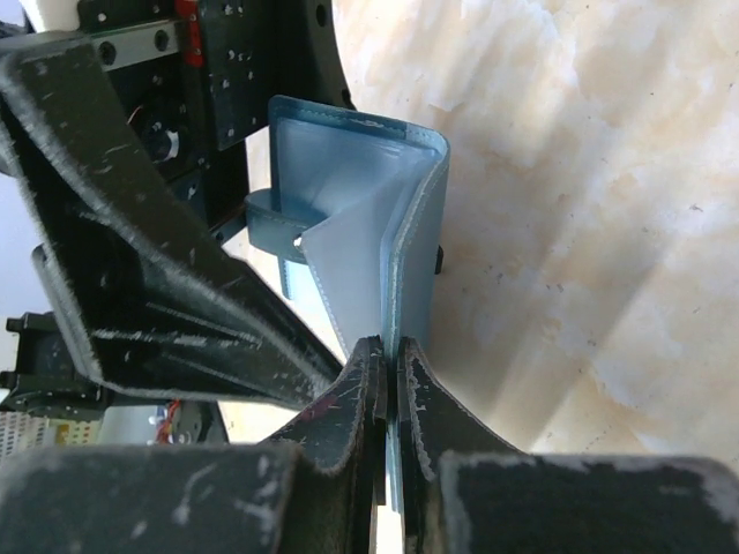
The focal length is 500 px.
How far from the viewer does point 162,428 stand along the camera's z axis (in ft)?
1.695

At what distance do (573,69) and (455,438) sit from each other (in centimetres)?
15.2

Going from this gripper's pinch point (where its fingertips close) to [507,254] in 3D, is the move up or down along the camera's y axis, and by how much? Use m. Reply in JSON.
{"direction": "up", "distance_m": 0.030}

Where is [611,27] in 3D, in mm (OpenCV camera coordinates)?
(82, -85, 163)

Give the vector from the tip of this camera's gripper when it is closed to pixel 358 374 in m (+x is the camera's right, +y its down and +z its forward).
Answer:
(-0.009, 0.000, -0.039)

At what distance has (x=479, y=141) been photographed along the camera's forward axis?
0.691 feet

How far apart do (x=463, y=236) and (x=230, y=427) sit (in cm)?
29.1

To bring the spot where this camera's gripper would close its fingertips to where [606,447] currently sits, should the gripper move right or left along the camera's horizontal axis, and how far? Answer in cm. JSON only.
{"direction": "right", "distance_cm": 6.7}

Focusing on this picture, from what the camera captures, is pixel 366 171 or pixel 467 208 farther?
pixel 467 208

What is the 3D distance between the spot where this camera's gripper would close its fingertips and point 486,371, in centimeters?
6.2

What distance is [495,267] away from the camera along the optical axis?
196 mm

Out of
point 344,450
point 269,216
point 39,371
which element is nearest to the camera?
point 344,450

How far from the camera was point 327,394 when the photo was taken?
0.100 m

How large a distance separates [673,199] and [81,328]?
6.86 inches

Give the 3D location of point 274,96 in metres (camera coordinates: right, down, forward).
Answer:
(-0.036, -0.069, 0.195)

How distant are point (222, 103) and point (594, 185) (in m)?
0.130

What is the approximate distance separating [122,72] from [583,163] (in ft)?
0.491

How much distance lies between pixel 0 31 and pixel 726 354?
248mm

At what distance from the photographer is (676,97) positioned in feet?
0.468

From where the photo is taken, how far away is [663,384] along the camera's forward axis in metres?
0.137

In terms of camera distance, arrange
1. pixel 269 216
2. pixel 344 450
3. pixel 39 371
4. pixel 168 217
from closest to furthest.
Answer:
pixel 344 450 → pixel 168 217 → pixel 269 216 → pixel 39 371

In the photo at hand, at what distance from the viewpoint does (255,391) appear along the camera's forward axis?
6.15 inches

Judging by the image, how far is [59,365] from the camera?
1.406 ft

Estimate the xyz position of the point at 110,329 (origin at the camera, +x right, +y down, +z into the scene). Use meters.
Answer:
(-0.074, 0.015, 0.148)

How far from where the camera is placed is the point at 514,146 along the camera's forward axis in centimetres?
19.4

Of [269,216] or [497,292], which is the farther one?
[269,216]

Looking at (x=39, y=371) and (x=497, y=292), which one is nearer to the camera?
(x=497, y=292)
